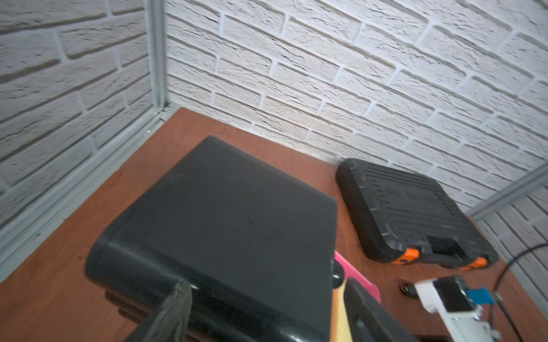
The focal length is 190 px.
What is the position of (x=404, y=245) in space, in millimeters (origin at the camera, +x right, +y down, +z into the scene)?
(275, 132, 392)

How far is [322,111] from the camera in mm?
581

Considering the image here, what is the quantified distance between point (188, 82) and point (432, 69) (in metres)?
0.657

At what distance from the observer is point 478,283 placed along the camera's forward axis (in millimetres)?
487

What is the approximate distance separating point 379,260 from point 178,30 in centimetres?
72.2

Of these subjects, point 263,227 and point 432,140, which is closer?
point 263,227

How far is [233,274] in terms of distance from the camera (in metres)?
0.127

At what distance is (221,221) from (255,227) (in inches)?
1.12

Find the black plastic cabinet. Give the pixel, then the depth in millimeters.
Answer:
[222,221], 155 millimeters

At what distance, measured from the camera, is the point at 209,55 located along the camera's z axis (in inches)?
20.74

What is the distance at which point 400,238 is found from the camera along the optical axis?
0.398 m

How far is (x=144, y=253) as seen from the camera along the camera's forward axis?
4.64 inches

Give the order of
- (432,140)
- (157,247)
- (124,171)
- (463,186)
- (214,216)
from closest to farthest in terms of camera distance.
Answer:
(157,247) < (214,216) < (124,171) < (432,140) < (463,186)

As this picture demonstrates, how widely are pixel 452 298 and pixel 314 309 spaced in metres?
0.217

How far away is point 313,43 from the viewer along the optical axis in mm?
478

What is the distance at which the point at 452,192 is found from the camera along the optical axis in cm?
70.8

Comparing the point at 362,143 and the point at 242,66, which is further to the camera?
the point at 362,143

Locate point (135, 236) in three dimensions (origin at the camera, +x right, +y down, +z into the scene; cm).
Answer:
(-8.6, 3.6, 12.3)
